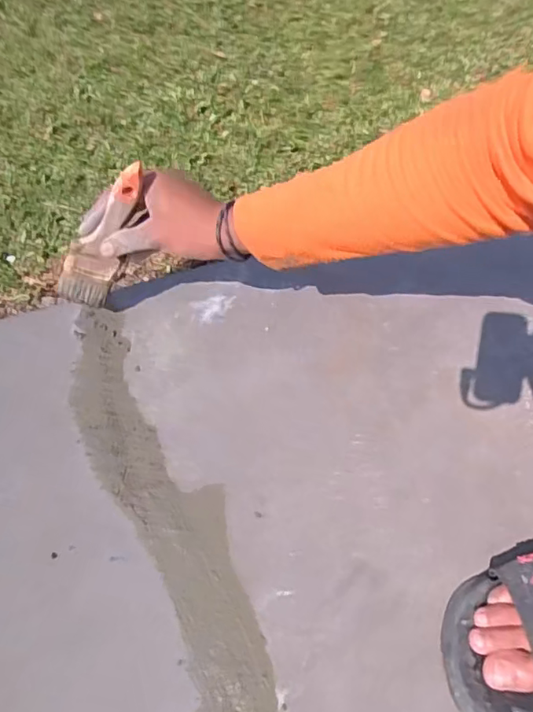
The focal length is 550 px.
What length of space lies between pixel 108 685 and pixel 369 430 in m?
0.324

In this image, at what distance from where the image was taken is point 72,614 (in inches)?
18.05

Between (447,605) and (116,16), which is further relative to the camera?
(116,16)

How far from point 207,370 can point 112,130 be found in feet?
1.460

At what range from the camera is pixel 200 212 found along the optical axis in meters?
0.482

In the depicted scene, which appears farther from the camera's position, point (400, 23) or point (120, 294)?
point (400, 23)

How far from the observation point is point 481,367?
604 mm

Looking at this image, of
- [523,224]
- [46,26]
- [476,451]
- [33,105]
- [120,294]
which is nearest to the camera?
[523,224]

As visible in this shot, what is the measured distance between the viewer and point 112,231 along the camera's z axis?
19.95 inches

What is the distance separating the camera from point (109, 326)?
24.30 inches

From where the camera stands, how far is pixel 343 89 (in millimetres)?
898

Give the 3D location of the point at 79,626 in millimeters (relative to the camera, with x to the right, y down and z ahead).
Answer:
(-156, 226, 454)

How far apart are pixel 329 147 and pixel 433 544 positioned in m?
0.586

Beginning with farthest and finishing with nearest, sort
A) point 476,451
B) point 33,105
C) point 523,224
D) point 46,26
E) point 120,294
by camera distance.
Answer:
point 46,26
point 33,105
point 120,294
point 476,451
point 523,224

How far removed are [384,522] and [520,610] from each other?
0.424ft

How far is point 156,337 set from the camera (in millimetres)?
614

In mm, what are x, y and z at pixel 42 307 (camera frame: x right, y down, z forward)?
(-261, -56, 644)

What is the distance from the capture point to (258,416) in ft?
1.853

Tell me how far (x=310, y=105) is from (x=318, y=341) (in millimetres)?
456

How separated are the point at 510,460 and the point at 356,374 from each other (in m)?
0.178

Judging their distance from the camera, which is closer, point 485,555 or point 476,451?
point 485,555

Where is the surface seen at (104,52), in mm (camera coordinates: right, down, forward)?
(-264, -495, 916)

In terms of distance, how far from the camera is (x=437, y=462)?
0.546 metres
